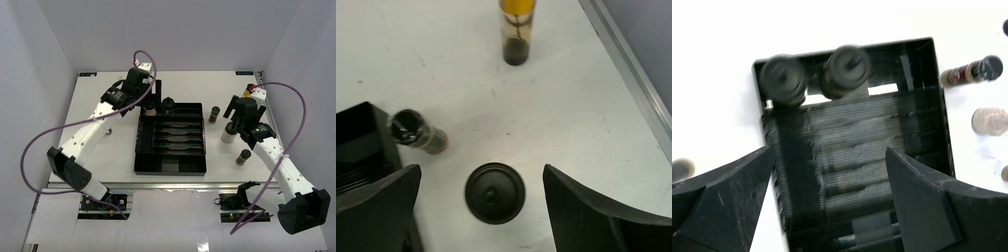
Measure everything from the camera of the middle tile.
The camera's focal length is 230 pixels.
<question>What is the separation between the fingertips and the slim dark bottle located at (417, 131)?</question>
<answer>Something like 132 mm.</answer>
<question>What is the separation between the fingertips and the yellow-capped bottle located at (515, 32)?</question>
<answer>Something like 219 mm.</answer>
